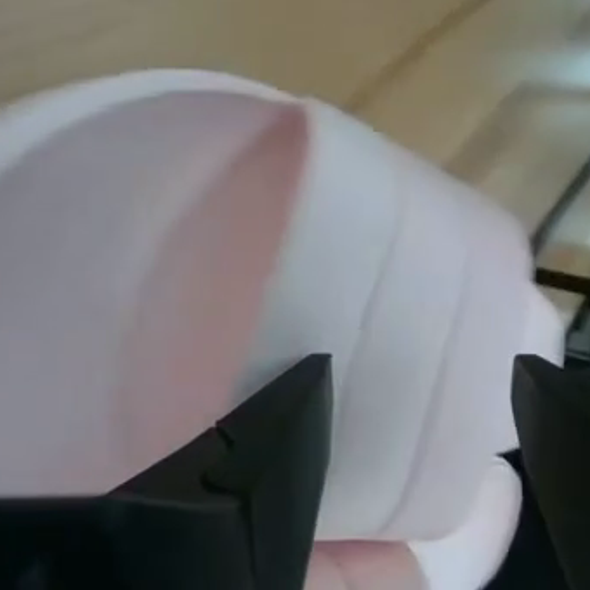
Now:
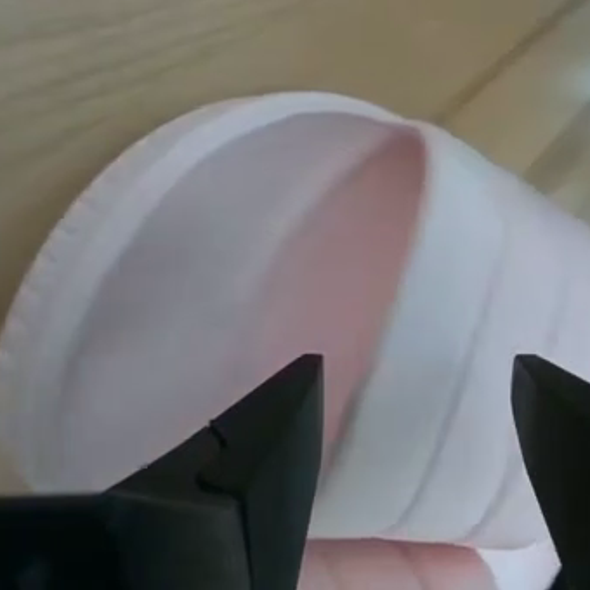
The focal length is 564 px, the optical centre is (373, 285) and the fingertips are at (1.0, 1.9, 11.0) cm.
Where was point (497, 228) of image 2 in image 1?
[390, 207]
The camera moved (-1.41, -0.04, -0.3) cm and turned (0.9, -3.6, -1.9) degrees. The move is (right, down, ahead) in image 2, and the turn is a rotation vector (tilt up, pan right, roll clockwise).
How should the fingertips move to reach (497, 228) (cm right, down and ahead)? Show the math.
Match in image 1: (390, 207)
Lens distortion: small
Corrected for the turn = (390, 207) rotated by (-0.9, 3.6, 1.9) degrees = (428, 217)
Shift in x = 428 - 497 = -69 px
Pixels from centre = 428 - 373 = 55 px
Depth = (focal length · move right - pixels from centre · move ahead) / shift = (564 · (-1.41) - 55 · (-0.3)) / (-69) = (-795.24 - (-16.5)) / (-69) = -778.74 / (-69) = 11.3 cm
Right of the camera = (x - centre x) · depth / focal length = (497 - 373) · 11.3 / 564 = 2.5 cm
Down from the camera = (y - centre y) · depth / focal length = (228 - 285) · 11.3 / 564 = -1.1 cm
From the fingertips = (right, down, depth) - fingertips = (2.5, -1.1, 11.3) - (1.0, 1.9, 11.0) = (1.5, -3.0, 0.3) cm
Between the fingers? no
